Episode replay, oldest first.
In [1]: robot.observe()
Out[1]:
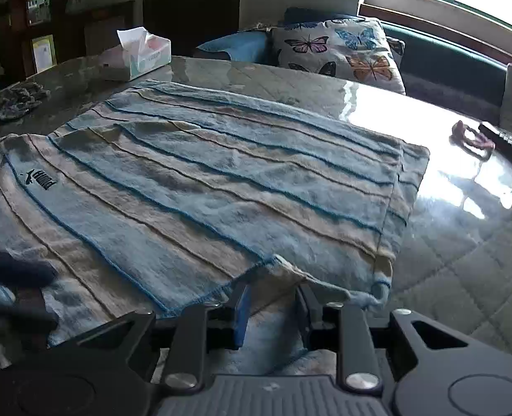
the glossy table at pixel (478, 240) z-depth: 22 centimetres.
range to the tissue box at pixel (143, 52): 48 centimetres.
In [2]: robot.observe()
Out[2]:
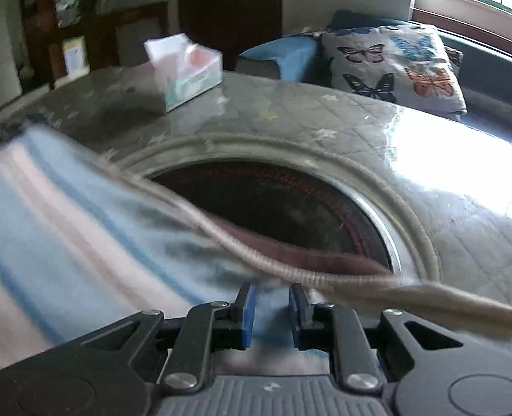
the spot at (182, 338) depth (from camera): 8 centimetres.
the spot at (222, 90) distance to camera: 43 centimetres.
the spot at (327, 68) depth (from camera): 132 centimetres.
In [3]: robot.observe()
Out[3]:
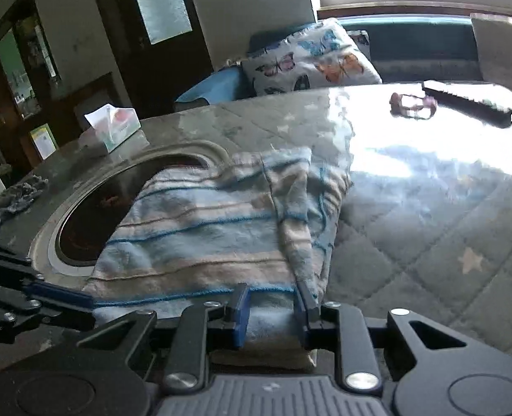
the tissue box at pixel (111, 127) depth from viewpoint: 60 centimetres.
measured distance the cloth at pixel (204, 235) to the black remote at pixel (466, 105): 43 centimetres.
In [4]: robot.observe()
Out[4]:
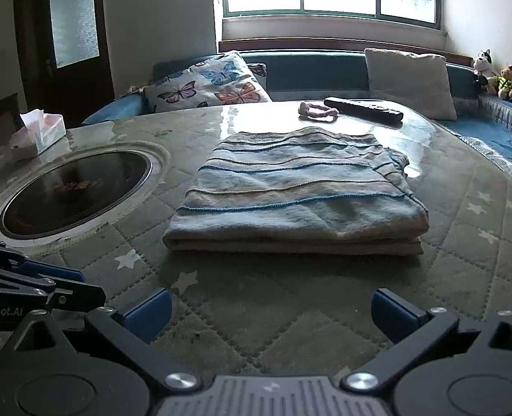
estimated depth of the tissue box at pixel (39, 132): 52 centimetres.
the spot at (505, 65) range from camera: 151 centimetres.
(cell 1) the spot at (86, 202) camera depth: 24 centimetres.
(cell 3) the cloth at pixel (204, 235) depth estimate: 24 centimetres.
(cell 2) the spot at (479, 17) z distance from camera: 146 centimetres.
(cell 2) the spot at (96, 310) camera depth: 14 centimetres.
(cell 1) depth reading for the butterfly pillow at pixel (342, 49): 135 centimetres.
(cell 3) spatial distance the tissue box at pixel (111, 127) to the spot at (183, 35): 195 centimetres.
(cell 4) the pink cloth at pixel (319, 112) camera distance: 56 centimetres.
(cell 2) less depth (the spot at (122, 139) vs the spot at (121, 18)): The spot at (122, 139).
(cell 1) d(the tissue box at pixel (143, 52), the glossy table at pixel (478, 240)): 57 centimetres.
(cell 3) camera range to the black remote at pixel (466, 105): 38 centimetres.
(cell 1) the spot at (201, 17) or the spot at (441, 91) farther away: The spot at (201, 17).
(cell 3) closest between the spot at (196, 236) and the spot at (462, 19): The spot at (196, 236).
